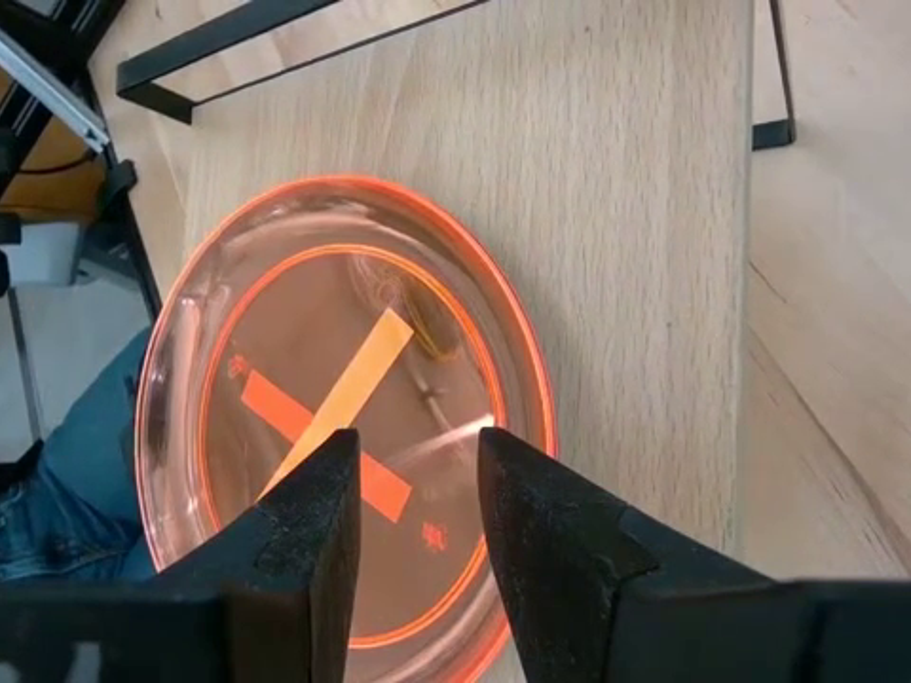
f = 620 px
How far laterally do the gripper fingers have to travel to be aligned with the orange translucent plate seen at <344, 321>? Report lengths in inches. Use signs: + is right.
-0.7
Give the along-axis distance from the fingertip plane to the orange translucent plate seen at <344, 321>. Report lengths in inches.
3.3
